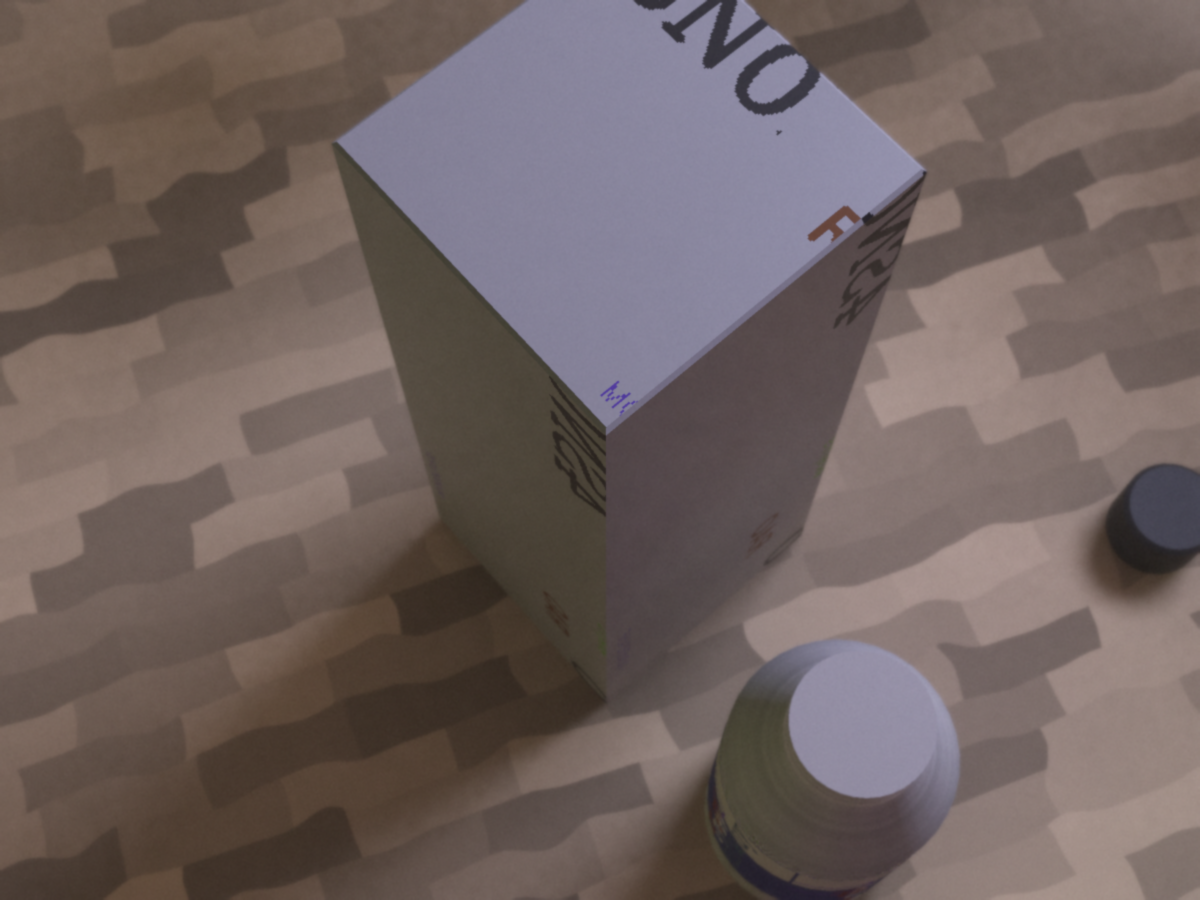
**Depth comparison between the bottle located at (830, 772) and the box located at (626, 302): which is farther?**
the bottle

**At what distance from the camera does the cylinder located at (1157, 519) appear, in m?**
0.460 meters

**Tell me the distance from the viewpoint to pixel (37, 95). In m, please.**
0.530 meters

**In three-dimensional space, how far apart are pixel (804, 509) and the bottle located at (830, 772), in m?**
0.117 meters

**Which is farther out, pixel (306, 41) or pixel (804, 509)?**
pixel (306, 41)

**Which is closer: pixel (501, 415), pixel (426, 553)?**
pixel (501, 415)

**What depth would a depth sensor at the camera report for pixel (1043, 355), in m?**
0.498 meters

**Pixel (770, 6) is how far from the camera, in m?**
0.540 meters

